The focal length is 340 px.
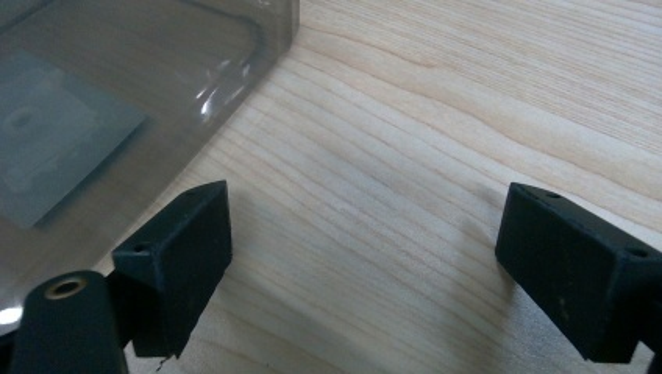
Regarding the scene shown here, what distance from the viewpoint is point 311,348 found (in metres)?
0.089

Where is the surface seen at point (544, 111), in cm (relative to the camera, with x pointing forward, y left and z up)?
(12.5, -7.9, 2.8)

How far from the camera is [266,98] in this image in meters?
0.128

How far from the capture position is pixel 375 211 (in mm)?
107

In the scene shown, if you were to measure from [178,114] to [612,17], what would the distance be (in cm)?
19.0

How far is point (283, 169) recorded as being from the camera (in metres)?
0.114

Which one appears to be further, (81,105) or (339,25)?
(339,25)

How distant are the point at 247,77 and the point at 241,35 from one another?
0.025 metres

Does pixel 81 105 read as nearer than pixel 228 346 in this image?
No

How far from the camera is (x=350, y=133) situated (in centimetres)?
12.1

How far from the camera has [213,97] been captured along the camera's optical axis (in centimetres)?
12.9

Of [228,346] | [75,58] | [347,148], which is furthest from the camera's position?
[75,58]

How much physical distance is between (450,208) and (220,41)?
115 millimetres

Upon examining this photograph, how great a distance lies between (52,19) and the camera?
0.150 m

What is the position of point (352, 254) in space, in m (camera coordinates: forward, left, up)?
(0.100, -0.006, -0.020)

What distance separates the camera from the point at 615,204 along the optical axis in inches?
4.24

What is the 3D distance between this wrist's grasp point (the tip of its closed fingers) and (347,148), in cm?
2.1

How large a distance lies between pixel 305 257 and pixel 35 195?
0.091m

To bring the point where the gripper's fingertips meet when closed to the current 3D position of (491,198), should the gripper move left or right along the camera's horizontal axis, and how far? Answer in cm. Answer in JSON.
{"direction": "right", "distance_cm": 4.3}

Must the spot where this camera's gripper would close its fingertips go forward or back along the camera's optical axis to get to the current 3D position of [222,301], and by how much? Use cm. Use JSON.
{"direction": "back", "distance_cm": 1.8}

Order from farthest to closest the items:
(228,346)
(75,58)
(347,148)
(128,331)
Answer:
(75,58) > (347,148) > (228,346) > (128,331)

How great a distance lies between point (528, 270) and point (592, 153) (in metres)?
0.067

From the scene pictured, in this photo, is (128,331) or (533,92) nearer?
(128,331)

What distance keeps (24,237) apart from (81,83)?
0.064 m

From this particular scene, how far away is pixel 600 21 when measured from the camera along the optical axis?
0.489 feet

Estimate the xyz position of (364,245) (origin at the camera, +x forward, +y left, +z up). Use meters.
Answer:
(0.102, -0.010, -0.018)

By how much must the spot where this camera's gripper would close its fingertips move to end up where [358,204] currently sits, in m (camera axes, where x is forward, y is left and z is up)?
(-0.004, 0.000, 0.001)
